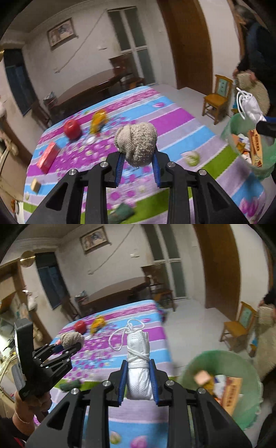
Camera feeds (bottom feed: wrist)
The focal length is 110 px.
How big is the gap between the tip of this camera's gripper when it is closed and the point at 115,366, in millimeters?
179

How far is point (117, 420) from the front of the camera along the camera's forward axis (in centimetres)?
16.7

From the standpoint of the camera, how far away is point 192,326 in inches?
54.77

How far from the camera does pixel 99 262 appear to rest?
5.564 ft

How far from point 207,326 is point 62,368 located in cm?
161.5

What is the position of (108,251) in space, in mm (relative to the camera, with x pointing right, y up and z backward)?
(-633, 1777, -1561)

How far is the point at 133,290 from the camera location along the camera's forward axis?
41.64 inches

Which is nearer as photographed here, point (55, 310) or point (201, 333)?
point (201, 333)

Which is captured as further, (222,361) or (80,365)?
(80,365)

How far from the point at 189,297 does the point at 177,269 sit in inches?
28.45

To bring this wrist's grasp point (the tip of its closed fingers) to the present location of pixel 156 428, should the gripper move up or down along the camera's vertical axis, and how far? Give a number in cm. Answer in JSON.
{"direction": "down", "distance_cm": 13.1}

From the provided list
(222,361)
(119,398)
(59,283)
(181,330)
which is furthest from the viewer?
(59,283)

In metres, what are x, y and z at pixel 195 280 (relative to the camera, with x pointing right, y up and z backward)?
(1.175, 1.200, -1.714)

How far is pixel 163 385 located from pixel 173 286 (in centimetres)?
245.7

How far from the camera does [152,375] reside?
93 millimetres

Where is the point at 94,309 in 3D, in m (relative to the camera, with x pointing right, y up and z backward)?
(-0.552, 0.364, -1.209)

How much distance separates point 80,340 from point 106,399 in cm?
18.1

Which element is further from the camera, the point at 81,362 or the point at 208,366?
the point at 81,362

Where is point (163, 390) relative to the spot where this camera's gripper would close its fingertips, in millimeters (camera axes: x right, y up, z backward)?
(17, -3, 59)

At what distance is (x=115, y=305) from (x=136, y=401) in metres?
1.135

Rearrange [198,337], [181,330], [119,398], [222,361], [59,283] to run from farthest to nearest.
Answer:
[59,283], [181,330], [198,337], [222,361], [119,398]

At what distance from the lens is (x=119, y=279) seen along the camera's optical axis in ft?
6.437

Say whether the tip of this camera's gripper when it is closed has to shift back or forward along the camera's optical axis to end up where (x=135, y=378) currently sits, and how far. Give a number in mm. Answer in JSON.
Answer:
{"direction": "back", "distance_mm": 28}

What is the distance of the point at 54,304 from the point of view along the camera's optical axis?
147.0 centimetres

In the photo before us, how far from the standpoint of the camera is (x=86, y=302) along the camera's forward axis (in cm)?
120.5

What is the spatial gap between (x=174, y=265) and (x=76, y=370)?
2415mm

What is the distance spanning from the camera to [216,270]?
112.3 centimetres
